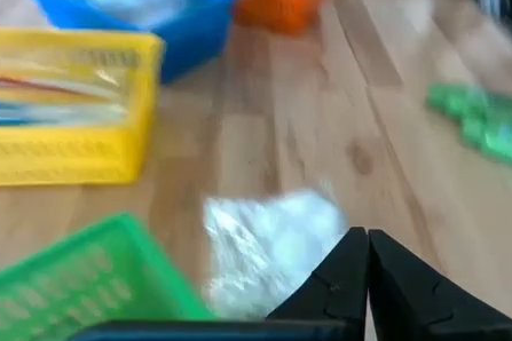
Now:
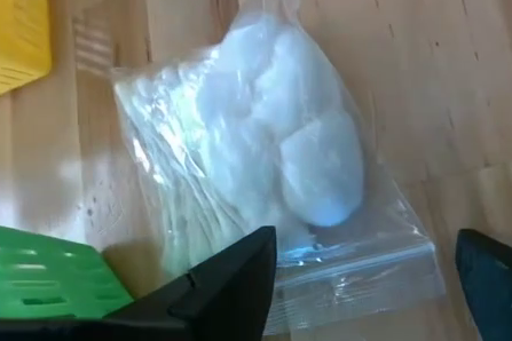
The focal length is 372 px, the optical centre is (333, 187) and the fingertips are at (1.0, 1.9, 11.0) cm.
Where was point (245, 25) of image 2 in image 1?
[303, 194]
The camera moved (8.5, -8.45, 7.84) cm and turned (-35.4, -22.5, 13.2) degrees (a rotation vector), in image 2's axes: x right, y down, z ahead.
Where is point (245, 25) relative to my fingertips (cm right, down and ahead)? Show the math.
In image 1: (303, 194)
Lens distortion: small
With the camera's turn undone = (303, 194) rotated by (35.4, 22.5, -13.2) degrees = (437, -86)
Shift in x = 437 - 245 = 192 px
Pixels from centre = 437 - 333 = 104 px
Depth = (focal length * move right - pixels from centre * move ahead) / shift = (372 * 8.5 - 104 * 7.84) / 192 = (3162 - 815.36) / 192 = 2346.64 / 192 = 12.2 cm
Right of the camera = (x - centre x) * depth / focal length = (245 - 333) * 12.2 / 372 = -2.9 cm
Down from the camera = (y - centre y) * depth / focal length = (25 - 187) * 12.2 / 372 = -5.3 cm
From the fingertips = (right, down, depth) - fingertips = (-2.9, -5.3, 12.2) - (1.0, 1.9, 11.0) = (-3.9, -7.2, 1.2) cm
Would the fingertips close on that exact spot? no
